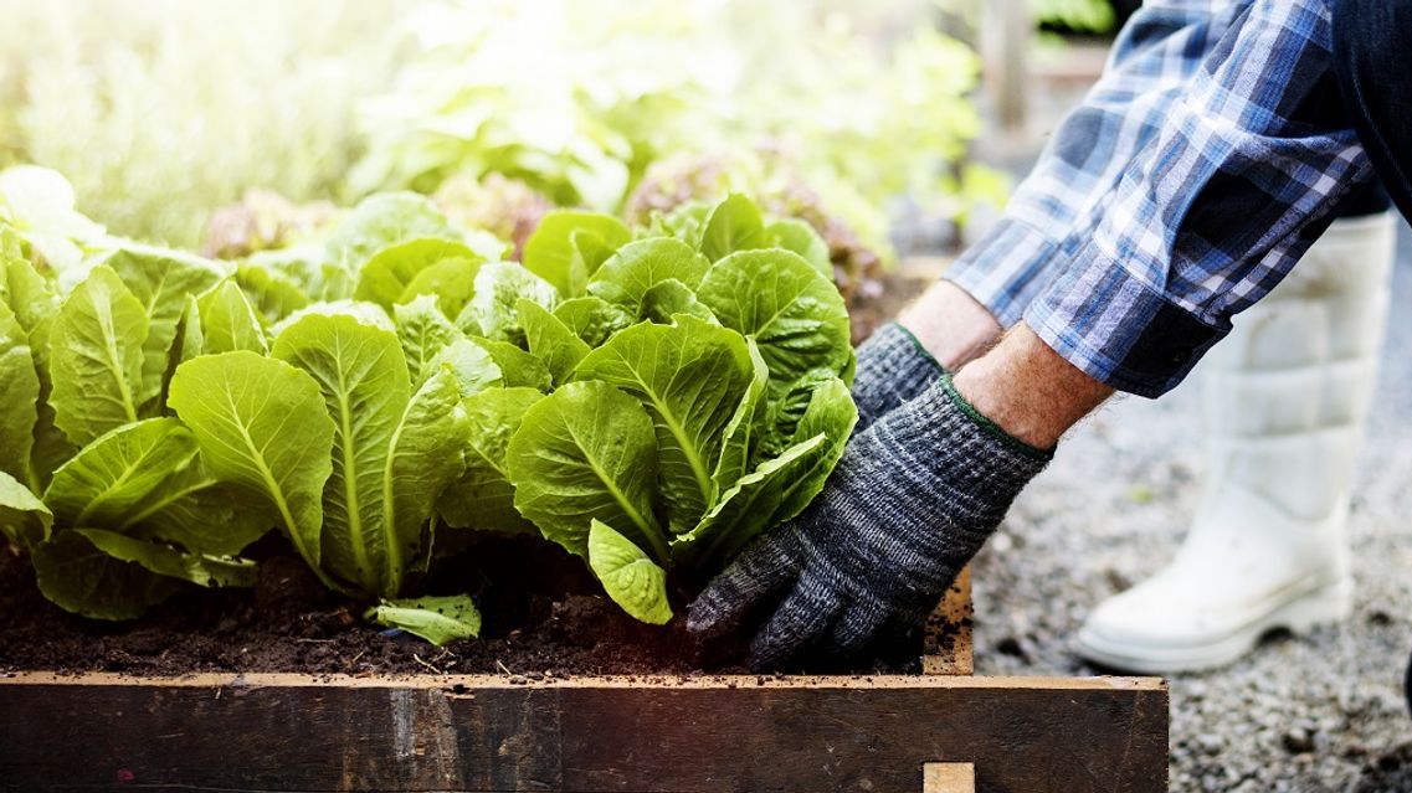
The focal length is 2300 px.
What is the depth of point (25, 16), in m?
2.684
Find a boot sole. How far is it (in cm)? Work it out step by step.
Position in the image: (1230, 642)
Edges: (1079, 655), (1350, 606)
Size in pixels = √((1350 - 1079)² + (655 - 606)²) = 275 px
Physical size ≈ 24.4 cm
Distance = focal length × physical size / size in pixels = 2300 × 24.4 / 275 = 204.1 cm
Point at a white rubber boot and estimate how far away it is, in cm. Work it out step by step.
Position in the image: (1271, 469)
Edges: (1184, 667), (1377, 216)
Size in pixels = √((1377 - 1184)² + (667 - 216)²) = 491 px
Physical size ≈ 43.5 cm
Distance = focal length × physical size / size in pixels = 2300 × 43.5 / 491 = 203.8 cm
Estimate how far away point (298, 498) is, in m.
1.406
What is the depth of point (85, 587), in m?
1.440
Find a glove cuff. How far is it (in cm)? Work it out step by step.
Position in the image: (955, 453)
Edges: (887, 418), (1022, 487)
Size in pixels = √((1022 - 887)² + (487 - 418)²) = 152 px
Physical size ≈ 9.0 cm
Distance = focal length × physical size / size in pixels = 2300 × 9.0 / 152 = 136.2 cm
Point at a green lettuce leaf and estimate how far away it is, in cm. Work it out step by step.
Position in the image: (376, 447)
Edges: (353, 319), (396, 593)
Size in pixels = √((396 - 353)² + (593 - 319)²) = 277 px
Physical size ≈ 16.8 cm
Distance = focal length × physical size / size in pixels = 2300 × 16.8 / 277 = 139.5 cm
